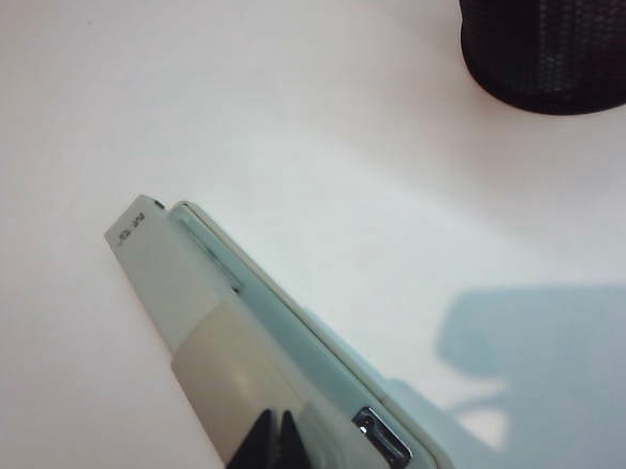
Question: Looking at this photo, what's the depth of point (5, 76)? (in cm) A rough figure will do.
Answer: 33

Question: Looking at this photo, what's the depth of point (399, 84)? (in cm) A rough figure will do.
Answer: 20

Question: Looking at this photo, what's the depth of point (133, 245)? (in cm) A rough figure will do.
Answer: 20

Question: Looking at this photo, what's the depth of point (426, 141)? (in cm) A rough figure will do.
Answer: 19

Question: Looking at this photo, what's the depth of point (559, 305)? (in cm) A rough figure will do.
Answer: 15

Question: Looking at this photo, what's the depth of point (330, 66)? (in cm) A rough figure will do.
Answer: 22

